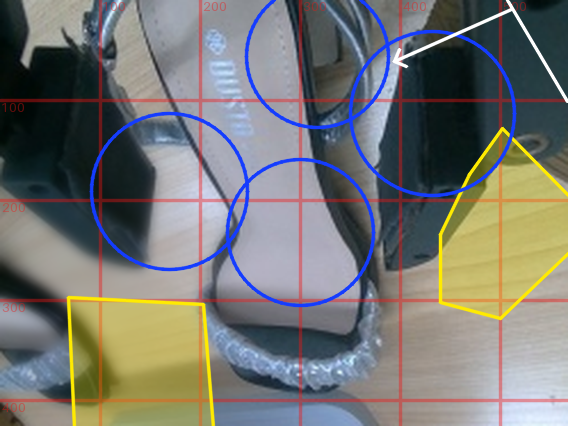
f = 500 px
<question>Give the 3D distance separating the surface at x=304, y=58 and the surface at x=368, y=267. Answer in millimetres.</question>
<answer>117</answer>
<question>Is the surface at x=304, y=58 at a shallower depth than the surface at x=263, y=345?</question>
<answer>yes</answer>
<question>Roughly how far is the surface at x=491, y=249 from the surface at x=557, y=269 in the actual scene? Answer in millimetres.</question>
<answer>28</answer>
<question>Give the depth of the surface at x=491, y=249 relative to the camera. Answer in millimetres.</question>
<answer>213</answer>
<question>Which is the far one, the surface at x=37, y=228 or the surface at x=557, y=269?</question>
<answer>surface at x=37, y=228</answer>
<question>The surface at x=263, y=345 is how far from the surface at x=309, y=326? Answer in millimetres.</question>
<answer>26</answer>
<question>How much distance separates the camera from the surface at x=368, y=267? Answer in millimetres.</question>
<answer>232</answer>
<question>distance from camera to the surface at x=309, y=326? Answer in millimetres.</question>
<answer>254</answer>
